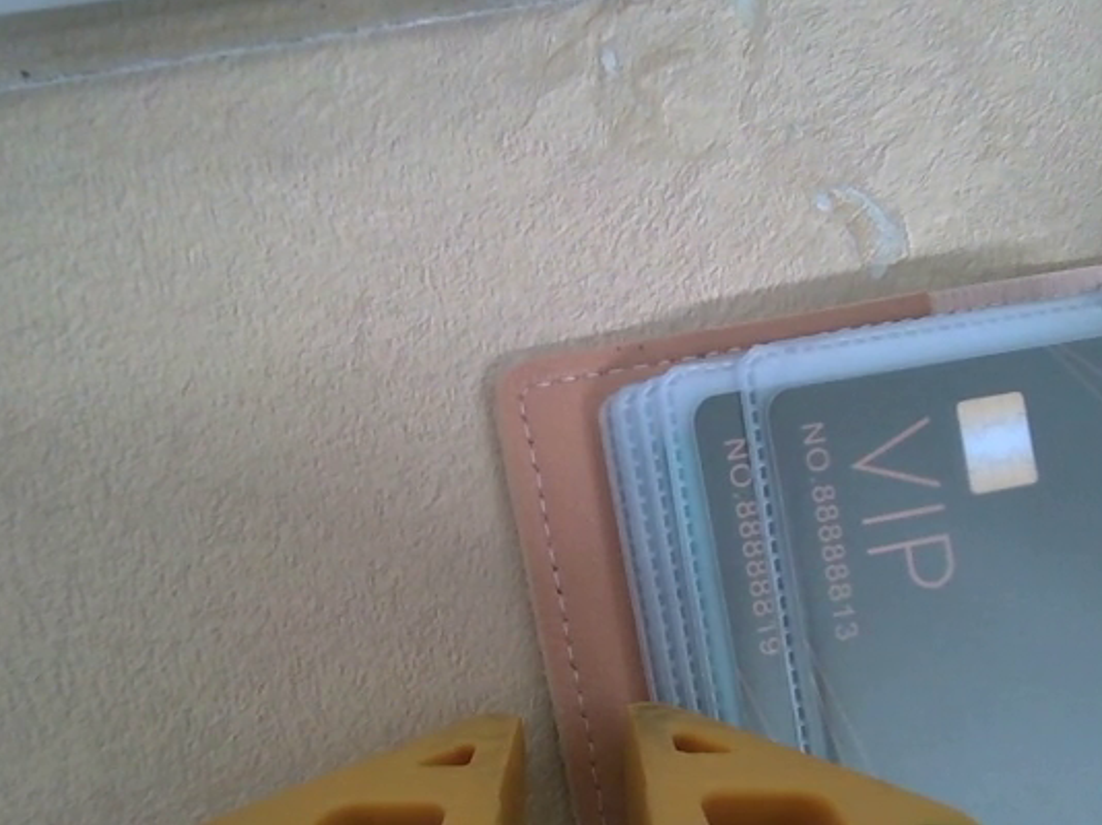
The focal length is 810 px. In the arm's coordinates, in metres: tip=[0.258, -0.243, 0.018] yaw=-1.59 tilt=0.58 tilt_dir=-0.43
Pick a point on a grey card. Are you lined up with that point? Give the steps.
Grey card: pixel (983, 578)
Spot straight below the gripper: (564, 737)
Offset right in the picture ≈ 0.054 m
Offset up in the picture ≈ 0.018 m
Picture right, in the arm's axes = (cos(yaw), sin(yaw)) = (cos(-1.59), sin(-1.59)) = (-0.019, -1.000)
Picture up, in the arm's axes = (-sin(yaw), cos(yaw)) = (1.000, -0.019)
Move = offset right × picture right + offset up × picture up = 0.054 × (-0.019, -1.000) + 0.018 × (1.000, -0.019) = (0.017, -0.054) m
New position = tip + move = (0.258, -0.243) + (0.017, -0.054) = (0.275, -0.297) m
Distance to move = √(0.017² + (-0.054)²) = 0.057 m
Lined up (within 0.02 m)? 0.057 ≥ 0.02, so no
